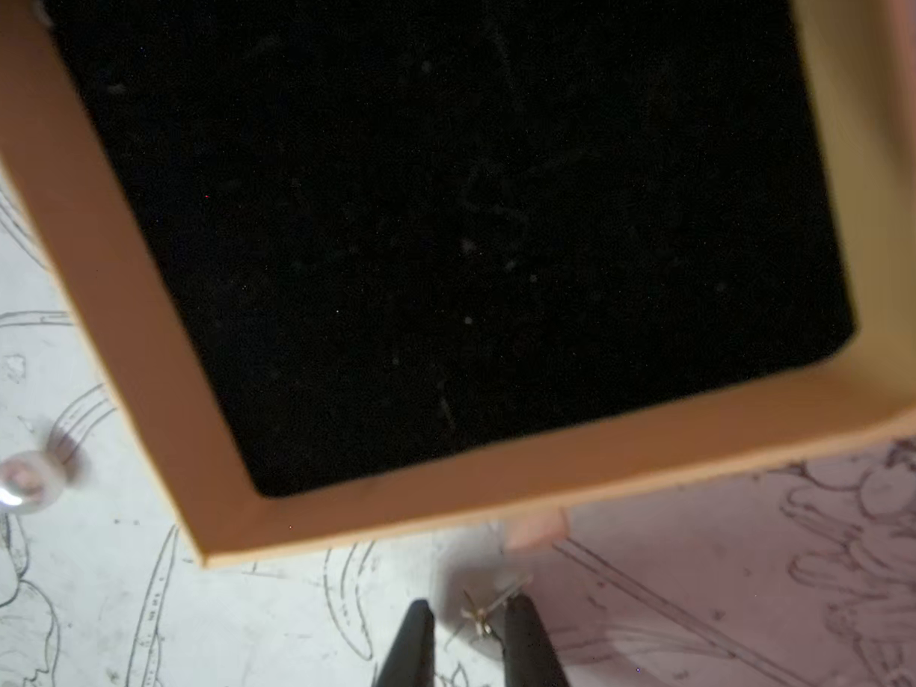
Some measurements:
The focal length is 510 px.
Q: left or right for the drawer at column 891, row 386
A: Right.
